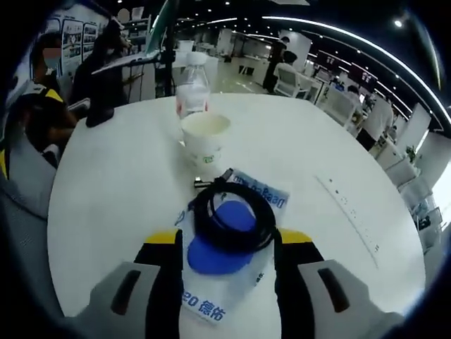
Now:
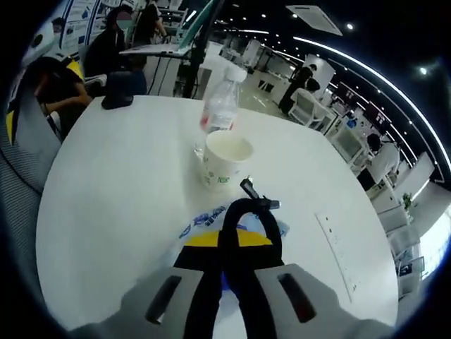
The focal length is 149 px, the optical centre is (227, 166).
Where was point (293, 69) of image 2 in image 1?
[269, 48]
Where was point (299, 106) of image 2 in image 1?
[282, 80]
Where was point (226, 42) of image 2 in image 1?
[197, 38]
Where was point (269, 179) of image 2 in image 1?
[259, 151]
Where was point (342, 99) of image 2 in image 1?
[325, 67]
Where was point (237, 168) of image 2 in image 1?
[218, 144]
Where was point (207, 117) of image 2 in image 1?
[180, 104]
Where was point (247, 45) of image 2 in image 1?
[219, 35]
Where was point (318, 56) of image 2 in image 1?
[291, 30]
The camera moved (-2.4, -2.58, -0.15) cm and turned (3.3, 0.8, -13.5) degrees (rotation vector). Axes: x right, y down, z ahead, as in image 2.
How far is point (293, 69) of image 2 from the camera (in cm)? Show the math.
Match in image 1: (269, 48)
Lens distortion: too large to triangulate
Depth by eye ≈ 440.5 cm
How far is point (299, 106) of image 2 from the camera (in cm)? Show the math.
Match in image 1: (282, 80)
Lens distortion: too large to triangulate
Depth by eye ≈ 237.0 cm
